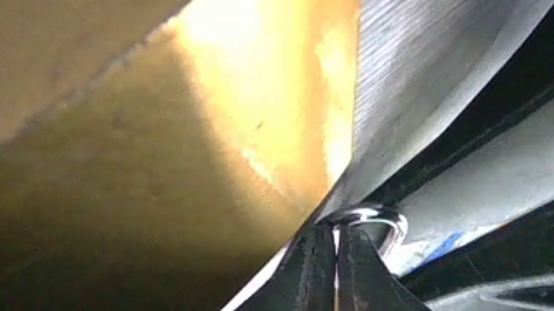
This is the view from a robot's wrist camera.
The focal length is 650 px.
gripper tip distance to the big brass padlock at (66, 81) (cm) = 11.3
